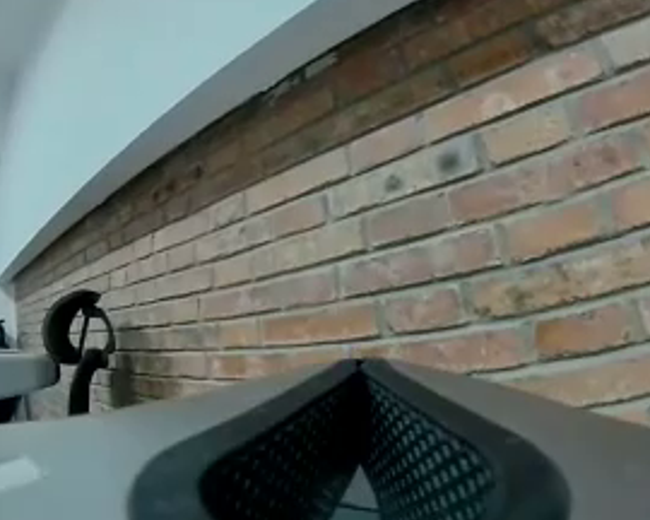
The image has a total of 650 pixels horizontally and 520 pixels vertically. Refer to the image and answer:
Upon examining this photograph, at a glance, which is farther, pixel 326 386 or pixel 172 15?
pixel 172 15

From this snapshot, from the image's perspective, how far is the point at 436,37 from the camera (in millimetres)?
427

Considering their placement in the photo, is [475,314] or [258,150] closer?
[475,314]

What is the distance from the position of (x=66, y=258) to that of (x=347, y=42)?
1.442 m

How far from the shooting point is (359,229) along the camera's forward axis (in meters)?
0.518

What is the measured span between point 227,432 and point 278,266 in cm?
54.6

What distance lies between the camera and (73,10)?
3.659 ft

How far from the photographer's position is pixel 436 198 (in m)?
0.445

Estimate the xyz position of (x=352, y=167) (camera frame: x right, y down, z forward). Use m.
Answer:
(0.040, -0.137, 0.523)

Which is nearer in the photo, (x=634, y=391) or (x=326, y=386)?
(x=326, y=386)

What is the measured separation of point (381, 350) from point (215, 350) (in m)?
0.377

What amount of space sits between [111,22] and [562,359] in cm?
125.3

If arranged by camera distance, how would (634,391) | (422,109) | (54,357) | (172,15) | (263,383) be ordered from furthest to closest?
(54,357), (172,15), (422,109), (634,391), (263,383)

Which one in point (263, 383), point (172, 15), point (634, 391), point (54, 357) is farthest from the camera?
point (54, 357)

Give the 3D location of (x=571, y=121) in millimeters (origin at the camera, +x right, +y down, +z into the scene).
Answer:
(282, -150, 336)

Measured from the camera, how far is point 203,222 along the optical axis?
753mm

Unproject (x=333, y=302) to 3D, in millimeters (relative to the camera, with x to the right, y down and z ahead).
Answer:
(12, 63, 549)

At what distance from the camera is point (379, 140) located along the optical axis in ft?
1.621

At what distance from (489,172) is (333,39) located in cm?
30.1

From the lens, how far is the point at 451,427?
0.080m

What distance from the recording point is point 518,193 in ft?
1.251

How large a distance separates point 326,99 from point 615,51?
425mm

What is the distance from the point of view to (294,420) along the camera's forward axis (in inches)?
3.45
